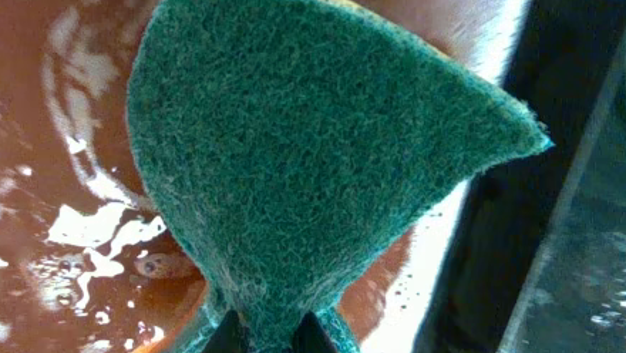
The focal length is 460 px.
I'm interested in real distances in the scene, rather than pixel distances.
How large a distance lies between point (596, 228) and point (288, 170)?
0.430 ft

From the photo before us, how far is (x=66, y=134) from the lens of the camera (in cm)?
11.7

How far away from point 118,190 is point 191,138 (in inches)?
2.21

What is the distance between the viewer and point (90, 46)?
0.112 metres

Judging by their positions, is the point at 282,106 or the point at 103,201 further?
the point at 103,201

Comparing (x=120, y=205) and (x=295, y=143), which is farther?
(x=120, y=205)

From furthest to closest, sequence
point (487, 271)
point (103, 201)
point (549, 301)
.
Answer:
point (549, 301) → point (487, 271) → point (103, 201)

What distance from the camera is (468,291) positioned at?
146mm

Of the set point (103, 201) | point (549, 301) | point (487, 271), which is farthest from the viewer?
point (549, 301)

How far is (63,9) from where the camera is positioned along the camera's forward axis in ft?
0.355

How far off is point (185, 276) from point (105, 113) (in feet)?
0.172

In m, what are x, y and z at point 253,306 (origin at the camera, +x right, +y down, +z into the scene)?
(-0.010, 0.023, 0.080)

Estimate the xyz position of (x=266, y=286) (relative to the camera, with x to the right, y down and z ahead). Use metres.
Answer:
(-0.008, 0.019, 0.080)

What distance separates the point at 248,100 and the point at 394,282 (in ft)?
0.305

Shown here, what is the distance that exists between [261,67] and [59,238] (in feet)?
0.284

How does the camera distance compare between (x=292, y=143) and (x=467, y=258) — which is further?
(x=467, y=258)

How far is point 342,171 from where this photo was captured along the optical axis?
80 millimetres

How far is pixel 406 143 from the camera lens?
0.267 feet

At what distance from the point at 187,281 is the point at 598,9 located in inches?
5.18

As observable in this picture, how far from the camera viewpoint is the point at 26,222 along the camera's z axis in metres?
0.121

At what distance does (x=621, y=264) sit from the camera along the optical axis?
170mm

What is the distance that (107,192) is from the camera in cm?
12.3

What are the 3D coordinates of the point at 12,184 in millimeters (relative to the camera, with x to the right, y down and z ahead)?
(-81, 2, 117)
